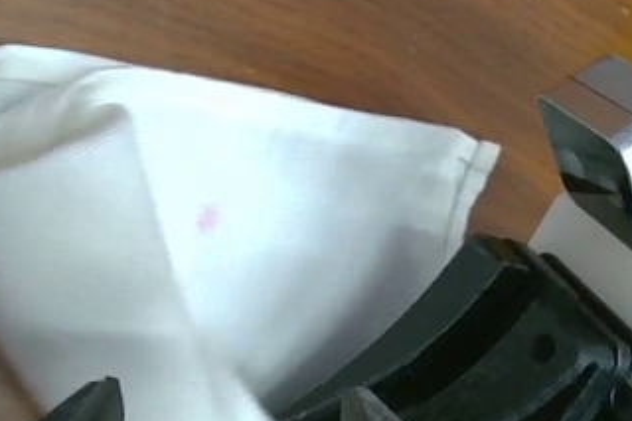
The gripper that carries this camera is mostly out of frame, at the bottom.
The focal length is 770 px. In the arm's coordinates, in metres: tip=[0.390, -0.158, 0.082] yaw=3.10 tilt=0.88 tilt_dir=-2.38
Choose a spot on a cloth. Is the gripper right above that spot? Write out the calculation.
Cloth: at (194, 240)
Spot straight below the gripper: (96, 335)
Offset right in the picture ≈ 0.038 m
Offset up in the picture ≈ 0.017 m
Picture right, in the arm's axes = (cos(yaw), sin(yaw)) = (cos(3.10), sin(3.10)) = (-0.999, 0.042)
Picture up, in the arm's axes = (-sin(yaw), cos(yaw)) = (-0.042, -0.999)
Move = offset right * picture right + offset up * picture up = 0.038 * (-0.999, 0.042) + 0.017 * (-0.042, -0.999) = (-0.039, -0.015) m
New position = tip + move = (0.390, -0.158) + (-0.039, -0.015) = (0.351, -0.173) m
Distance to move = sqrt((-0.039)^2 + (-0.015)^2) = 0.042 m
Lined up (within 0.02 m)? 0.042 >= 0.02, so no
